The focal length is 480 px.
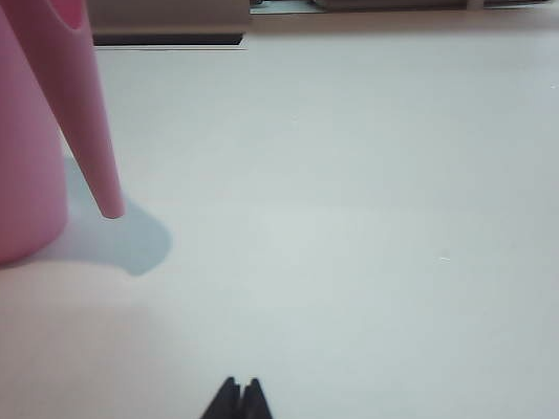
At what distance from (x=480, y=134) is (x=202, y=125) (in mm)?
254

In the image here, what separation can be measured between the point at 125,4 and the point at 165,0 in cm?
6.4

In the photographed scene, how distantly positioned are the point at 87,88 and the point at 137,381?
14.3cm

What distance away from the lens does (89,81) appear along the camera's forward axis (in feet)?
0.686

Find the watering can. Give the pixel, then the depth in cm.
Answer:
(4, 119), 24.9 cm

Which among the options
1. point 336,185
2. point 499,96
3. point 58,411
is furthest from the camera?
point 499,96

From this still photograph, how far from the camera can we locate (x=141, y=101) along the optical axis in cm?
51.5

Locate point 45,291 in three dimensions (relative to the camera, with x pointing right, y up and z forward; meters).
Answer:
(-0.143, -0.050, 0.296)

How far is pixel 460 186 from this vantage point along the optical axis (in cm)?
35.6

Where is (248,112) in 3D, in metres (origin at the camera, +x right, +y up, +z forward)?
(-0.031, 0.097, 0.476)

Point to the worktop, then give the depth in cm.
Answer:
(387,225), 32.6 cm

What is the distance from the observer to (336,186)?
36.6 cm

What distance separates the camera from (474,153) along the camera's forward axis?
393 mm

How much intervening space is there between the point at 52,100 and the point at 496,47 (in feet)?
1.759

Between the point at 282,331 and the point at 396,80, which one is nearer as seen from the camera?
the point at 282,331

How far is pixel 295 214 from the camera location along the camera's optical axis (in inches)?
13.48

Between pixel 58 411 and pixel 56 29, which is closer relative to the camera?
pixel 56 29

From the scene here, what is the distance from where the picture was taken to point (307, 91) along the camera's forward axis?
50.9 cm

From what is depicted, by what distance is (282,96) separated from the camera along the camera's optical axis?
0.501 m
